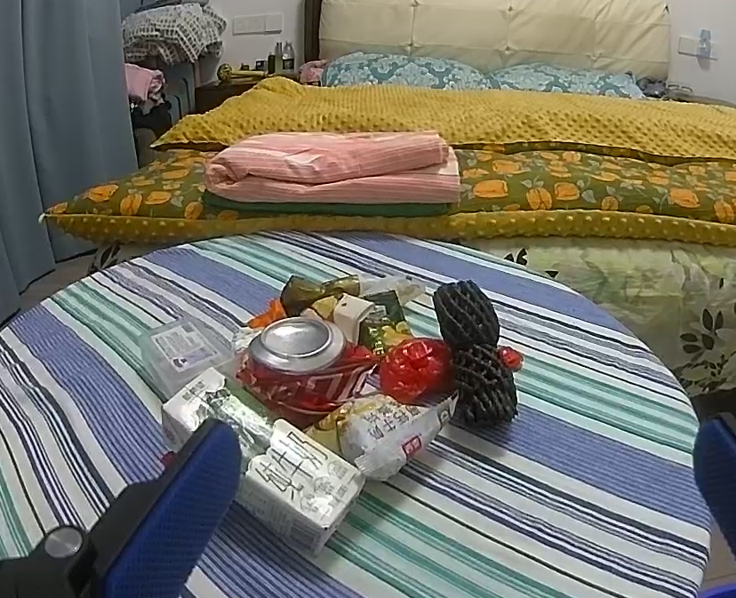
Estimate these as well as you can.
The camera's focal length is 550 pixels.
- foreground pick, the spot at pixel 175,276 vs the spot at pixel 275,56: The spot at pixel 175,276
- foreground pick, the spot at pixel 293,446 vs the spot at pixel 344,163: The spot at pixel 293,446
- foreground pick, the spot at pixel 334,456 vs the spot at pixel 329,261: The spot at pixel 334,456
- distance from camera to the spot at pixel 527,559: 0.281 meters
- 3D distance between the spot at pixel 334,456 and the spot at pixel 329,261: 0.364 meters
